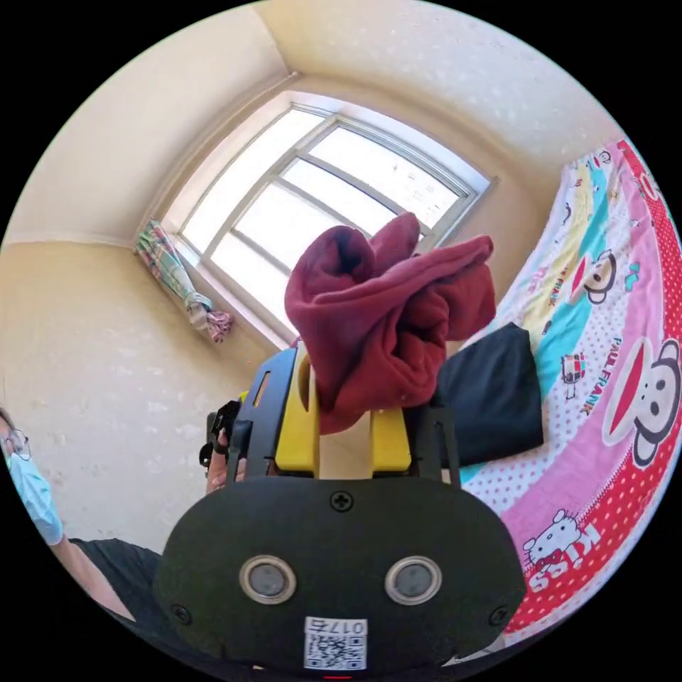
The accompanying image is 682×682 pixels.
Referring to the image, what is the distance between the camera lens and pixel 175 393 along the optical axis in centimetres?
76.4

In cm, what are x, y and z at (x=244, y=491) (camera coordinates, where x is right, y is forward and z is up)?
(-2.8, 4.5, -4.1)

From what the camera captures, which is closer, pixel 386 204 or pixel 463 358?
pixel 463 358

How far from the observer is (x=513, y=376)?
0.32 m

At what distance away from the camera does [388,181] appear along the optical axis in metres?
1.15

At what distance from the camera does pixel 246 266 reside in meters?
1.32

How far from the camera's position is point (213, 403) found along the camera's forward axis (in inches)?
35.71

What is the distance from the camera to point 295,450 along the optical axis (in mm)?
63

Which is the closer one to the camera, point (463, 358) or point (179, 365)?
point (463, 358)

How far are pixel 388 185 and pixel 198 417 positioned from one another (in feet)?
6.17

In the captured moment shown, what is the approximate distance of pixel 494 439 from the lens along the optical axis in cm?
28.7

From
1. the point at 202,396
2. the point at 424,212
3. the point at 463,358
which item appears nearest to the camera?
the point at 463,358

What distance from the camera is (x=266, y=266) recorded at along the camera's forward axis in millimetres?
1311

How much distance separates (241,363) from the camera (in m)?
1.24

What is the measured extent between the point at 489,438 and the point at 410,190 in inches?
62.50

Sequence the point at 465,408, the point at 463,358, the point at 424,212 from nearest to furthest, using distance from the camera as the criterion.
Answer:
1. the point at 465,408
2. the point at 463,358
3. the point at 424,212

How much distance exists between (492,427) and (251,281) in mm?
1544

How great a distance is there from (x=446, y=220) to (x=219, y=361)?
5.886 ft

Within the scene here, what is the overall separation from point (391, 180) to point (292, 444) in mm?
1716

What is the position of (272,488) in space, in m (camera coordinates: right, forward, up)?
(-0.019, 0.046, -0.040)

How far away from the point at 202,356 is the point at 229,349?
0.19 meters

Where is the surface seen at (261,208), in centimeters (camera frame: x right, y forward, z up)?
(-62.7, 126.6, 109.0)
